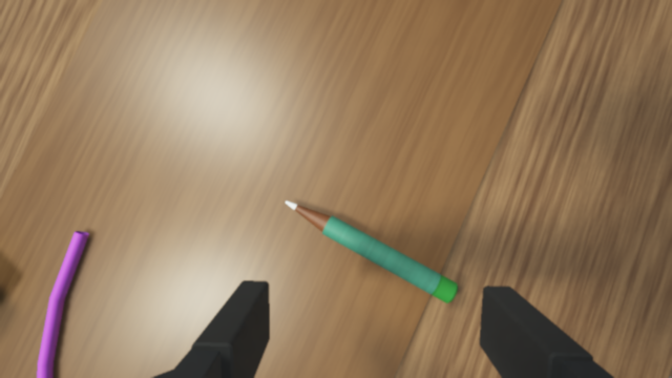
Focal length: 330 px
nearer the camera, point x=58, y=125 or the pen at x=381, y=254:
pen at x=381, y=254
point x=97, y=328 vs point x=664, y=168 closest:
point x=664, y=168
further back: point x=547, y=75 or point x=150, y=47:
point x=150, y=47
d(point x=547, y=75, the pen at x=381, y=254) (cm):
11.7
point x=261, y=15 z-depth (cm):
17.9
